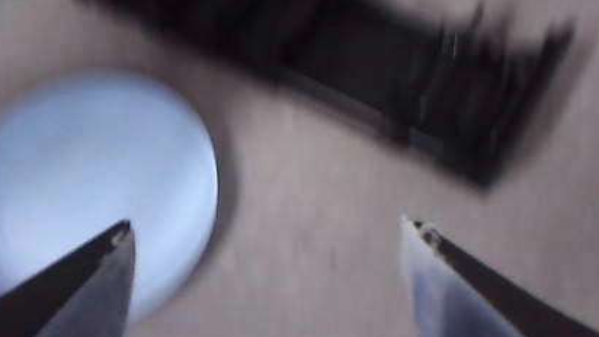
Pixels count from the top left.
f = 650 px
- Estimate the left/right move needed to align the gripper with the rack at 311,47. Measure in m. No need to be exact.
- Right 0.03 m
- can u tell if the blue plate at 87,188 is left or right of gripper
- Left
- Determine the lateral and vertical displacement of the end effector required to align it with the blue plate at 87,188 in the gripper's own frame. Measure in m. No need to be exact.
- Left 0.15 m and down 0.17 m
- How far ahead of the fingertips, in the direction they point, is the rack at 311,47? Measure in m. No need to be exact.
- Approx. 0.41 m
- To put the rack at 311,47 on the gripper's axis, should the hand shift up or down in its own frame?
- Down
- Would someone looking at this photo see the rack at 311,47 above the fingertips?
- Yes
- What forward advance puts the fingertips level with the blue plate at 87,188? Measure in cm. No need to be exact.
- Approx. 34 cm
